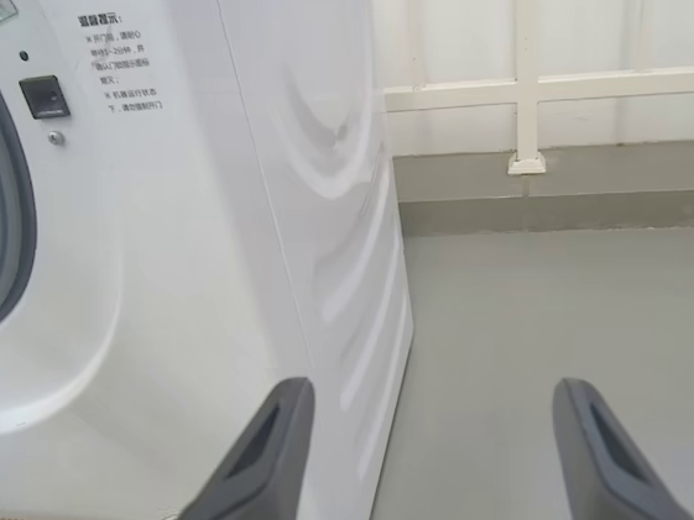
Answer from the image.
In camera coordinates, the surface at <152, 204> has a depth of 33.6 cm.
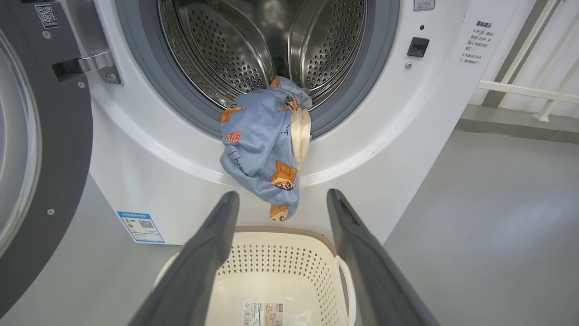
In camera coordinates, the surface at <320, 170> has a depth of 37.4 cm.
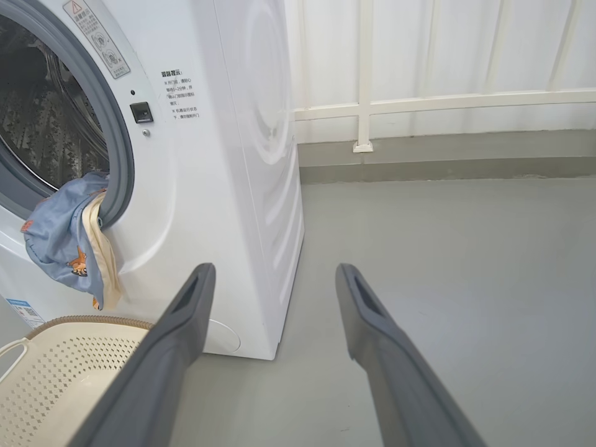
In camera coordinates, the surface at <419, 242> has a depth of 75.7 cm.
